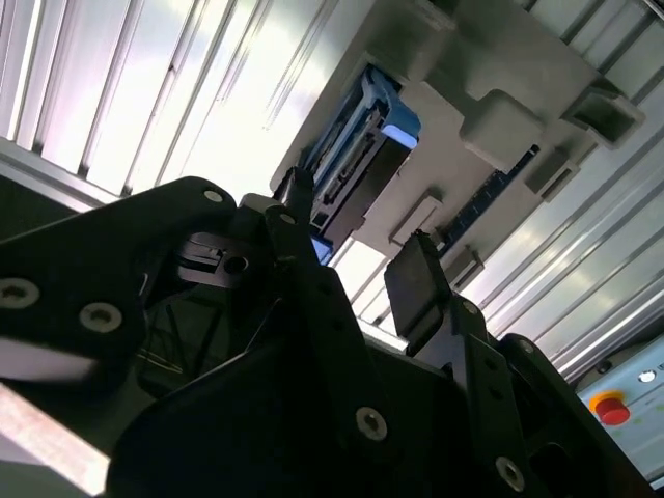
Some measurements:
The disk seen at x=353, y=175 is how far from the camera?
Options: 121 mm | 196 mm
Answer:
196 mm
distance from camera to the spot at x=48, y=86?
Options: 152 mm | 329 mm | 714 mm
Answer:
329 mm
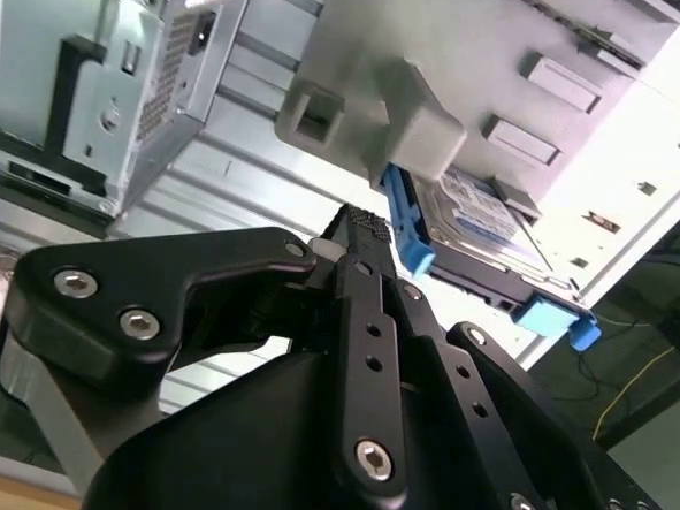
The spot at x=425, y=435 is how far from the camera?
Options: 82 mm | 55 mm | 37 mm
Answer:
82 mm
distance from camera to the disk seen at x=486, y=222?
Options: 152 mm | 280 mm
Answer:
280 mm
